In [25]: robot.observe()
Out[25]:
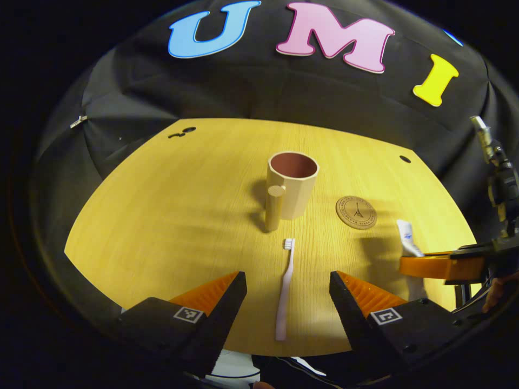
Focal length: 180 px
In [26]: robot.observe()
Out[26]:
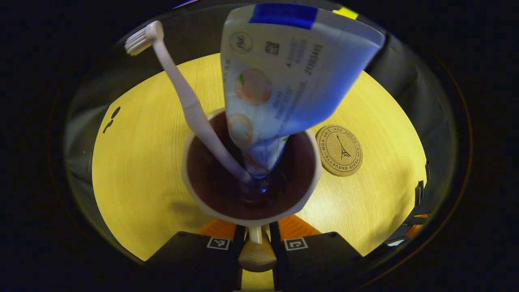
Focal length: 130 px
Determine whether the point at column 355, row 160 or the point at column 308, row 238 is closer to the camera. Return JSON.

{"answer": "point at column 308, row 238"}

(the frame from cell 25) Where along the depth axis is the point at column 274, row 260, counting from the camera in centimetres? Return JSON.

{"answer_cm": 24.5}

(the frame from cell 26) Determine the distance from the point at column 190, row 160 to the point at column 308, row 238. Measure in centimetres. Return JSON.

{"answer_cm": 10.4}

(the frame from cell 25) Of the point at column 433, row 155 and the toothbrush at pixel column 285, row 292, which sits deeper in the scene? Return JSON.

{"answer": "point at column 433, row 155"}

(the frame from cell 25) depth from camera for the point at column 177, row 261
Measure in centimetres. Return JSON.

{"answer_cm": 23.9}

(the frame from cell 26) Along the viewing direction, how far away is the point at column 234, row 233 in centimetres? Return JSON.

{"answer_cm": 8.1}

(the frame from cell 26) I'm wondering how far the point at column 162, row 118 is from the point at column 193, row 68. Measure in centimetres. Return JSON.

{"answer_cm": 20.1}

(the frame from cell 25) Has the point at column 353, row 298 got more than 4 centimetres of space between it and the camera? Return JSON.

{"answer": true}

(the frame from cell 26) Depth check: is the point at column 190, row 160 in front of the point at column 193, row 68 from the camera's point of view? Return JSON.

{"answer": true}

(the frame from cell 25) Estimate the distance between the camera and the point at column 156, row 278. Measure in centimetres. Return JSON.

{"answer_cm": 21.3}

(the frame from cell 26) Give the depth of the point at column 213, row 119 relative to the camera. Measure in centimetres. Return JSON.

{"answer_cm": 9.3}

